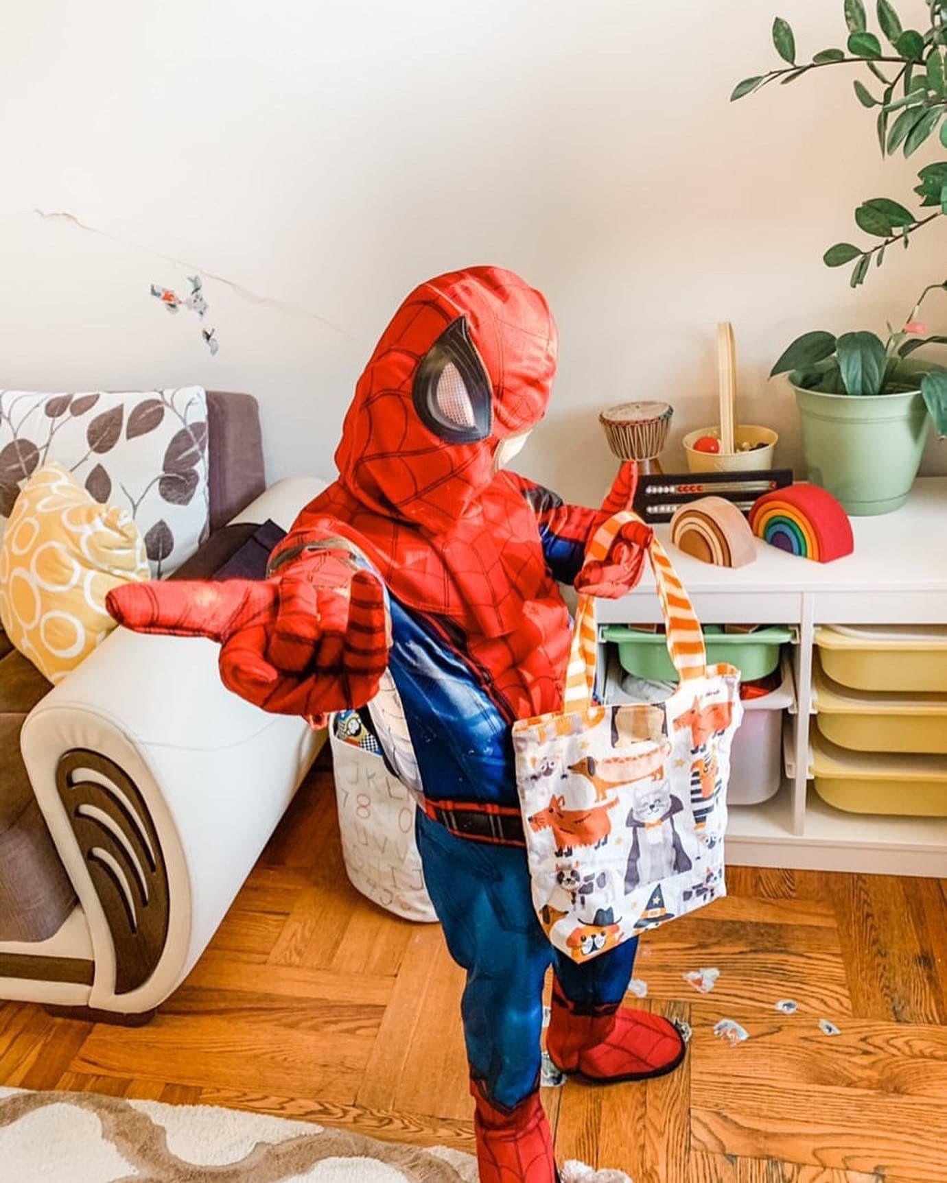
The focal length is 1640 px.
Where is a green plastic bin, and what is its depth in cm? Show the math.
Pixel: (718, 651)
Opposite edges: (604, 639), (791, 639)
Span in the image = 791 - 604 = 187 px
True span ≈ 28.3 cm
Distance from the camera = focal length · true span / span in the image = 1640 · 28.3 / 187 = 248.2 cm
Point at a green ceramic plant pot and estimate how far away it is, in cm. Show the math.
Pixel: (864, 444)
Opposite edges: (850, 396), (884, 512)
Span in the image = √((884 - 850)² + (512 - 396)²) = 121 px
True span ≈ 18.4 cm
Distance from the camera = focal length · true span / span in the image = 1640 · 18.4 / 121 = 249.4 cm
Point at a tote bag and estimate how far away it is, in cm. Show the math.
Pixel: (626, 783)
Opposite edges: (598, 954), (658, 542)
Span in the image = √((658 - 598)² + (954 - 542)²) = 416 px
True span ≈ 47.0 cm
Distance from the camera = focal length · true span / span in the image = 1640 · 47.0 / 416 = 185.3 cm
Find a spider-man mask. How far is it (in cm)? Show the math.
Pixel: (447, 396)
Opposite edges: (378, 511), (517, 277)
Span in the image = √((517 - 378)² + (511 - 277)²) = 272 px
True span ≈ 28.8 cm
Distance from the camera = focal length · true span / span in the image = 1640 · 28.8 / 272 = 173.6 cm
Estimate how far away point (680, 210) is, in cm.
257.1
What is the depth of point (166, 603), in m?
1.531
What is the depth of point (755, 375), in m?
2.669
